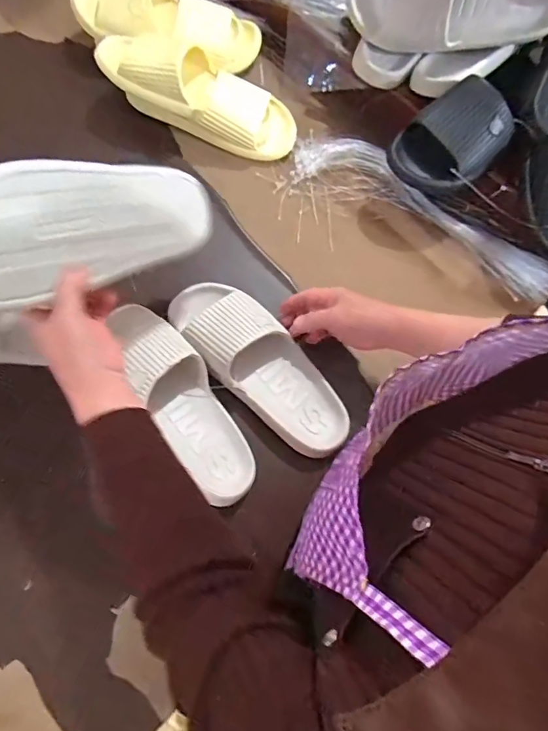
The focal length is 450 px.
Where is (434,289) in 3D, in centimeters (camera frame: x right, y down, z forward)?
(22.3, -11.0, 67.0)

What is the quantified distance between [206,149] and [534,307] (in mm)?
522

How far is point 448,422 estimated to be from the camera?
299 mm

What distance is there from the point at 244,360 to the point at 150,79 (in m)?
0.406

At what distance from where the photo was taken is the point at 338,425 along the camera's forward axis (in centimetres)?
56.6

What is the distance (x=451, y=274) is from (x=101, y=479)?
0.552 m

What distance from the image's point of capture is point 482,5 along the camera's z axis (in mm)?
588

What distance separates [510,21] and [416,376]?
604 millimetres

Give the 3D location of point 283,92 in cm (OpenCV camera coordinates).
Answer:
(1.3, -44.0, 71.7)

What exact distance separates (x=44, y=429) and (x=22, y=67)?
0.600m

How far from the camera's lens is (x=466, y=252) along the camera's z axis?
679 mm

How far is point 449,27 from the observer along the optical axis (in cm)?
60.3

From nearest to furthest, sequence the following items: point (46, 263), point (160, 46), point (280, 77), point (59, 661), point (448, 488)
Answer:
point (448, 488), point (46, 263), point (59, 661), point (160, 46), point (280, 77)

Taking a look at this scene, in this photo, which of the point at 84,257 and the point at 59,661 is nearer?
the point at 84,257

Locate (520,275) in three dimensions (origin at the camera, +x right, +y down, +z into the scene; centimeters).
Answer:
(33.8, -12.8, 67.1)

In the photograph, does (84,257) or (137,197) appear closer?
(84,257)

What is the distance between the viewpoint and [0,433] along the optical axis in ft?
1.720

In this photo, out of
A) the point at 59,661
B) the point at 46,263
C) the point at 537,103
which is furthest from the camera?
the point at 537,103

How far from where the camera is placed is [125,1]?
2.008 feet

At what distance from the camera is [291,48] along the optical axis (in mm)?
704

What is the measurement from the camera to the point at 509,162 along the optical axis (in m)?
0.596

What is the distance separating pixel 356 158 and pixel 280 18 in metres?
0.256

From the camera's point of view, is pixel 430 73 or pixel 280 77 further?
pixel 280 77
